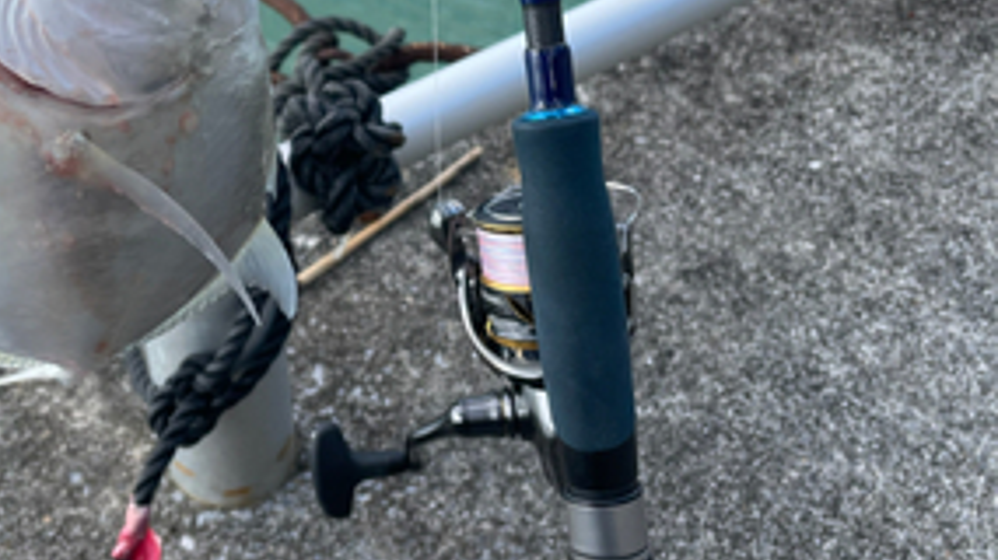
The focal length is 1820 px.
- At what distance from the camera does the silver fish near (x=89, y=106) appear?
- ~0.427m
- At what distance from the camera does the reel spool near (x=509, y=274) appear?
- ~0.618m
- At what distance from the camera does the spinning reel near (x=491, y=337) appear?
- ~0.646m
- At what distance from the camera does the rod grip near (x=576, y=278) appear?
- ~0.523m
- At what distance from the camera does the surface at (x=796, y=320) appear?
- ~0.863m
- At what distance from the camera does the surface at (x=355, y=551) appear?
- ~0.768m
